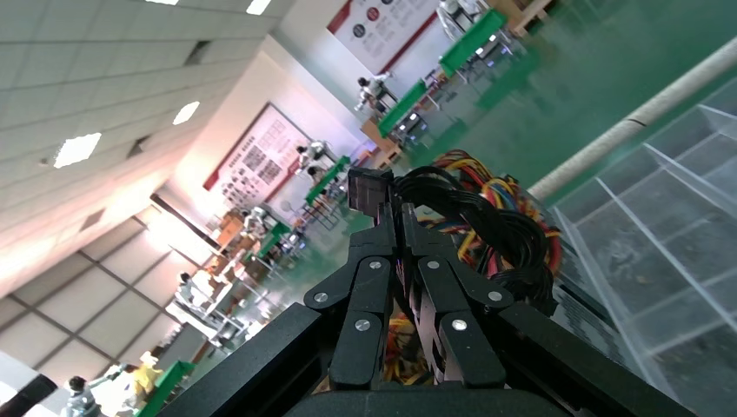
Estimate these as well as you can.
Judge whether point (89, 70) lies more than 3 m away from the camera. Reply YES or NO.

YES.

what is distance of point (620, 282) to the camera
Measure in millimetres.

Around 464 mm.

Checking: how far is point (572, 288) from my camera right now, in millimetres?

Around 387 mm.

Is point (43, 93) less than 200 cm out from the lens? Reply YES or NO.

NO.

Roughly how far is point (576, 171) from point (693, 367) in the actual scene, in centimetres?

Around 31.9 cm.

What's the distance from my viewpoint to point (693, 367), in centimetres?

Around 34.4 cm.

